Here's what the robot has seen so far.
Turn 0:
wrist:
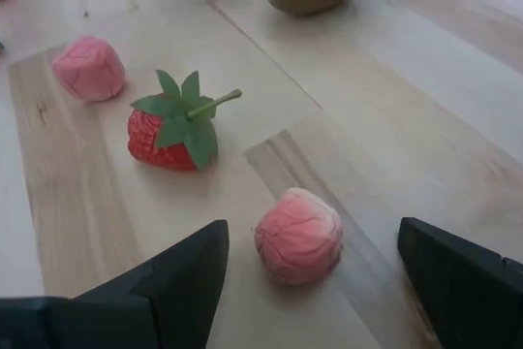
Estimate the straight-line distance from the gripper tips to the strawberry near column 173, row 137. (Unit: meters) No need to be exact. roughly 0.06 m
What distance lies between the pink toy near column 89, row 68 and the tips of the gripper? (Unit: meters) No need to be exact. Approximately 0.13 m.
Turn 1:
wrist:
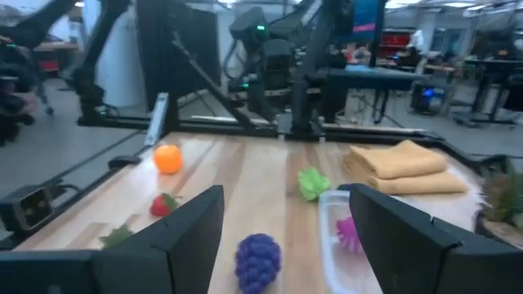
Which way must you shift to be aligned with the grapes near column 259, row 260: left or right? Left!
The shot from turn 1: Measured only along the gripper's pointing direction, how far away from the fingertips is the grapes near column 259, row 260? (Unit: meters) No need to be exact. Approximately 0.11 m.
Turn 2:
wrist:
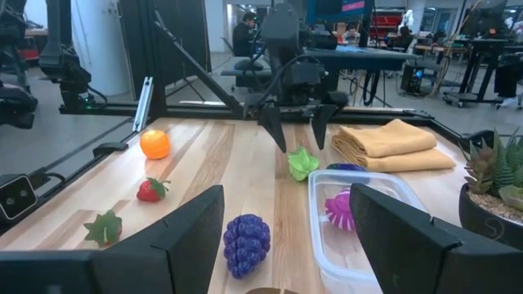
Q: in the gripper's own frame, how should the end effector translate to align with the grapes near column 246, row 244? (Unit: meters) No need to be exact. Adjust 0.03 m to the left and 0.12 m down.
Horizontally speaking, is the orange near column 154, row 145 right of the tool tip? no
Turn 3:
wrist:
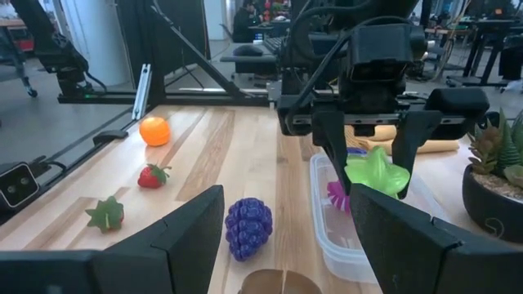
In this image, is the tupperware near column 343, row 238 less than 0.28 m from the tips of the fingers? yes
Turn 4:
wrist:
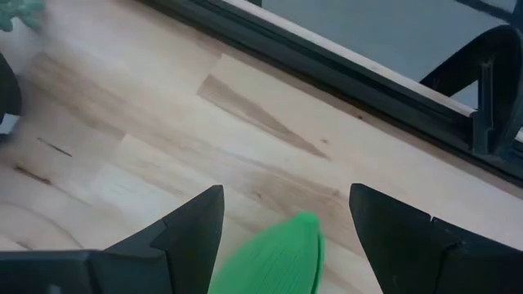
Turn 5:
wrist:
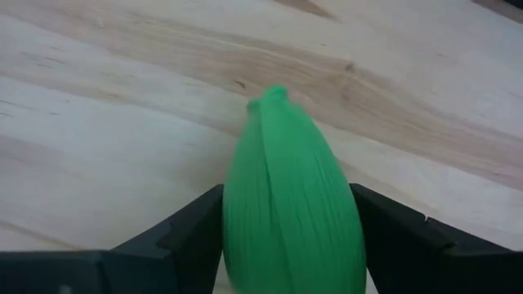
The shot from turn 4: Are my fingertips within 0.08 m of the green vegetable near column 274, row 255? yes
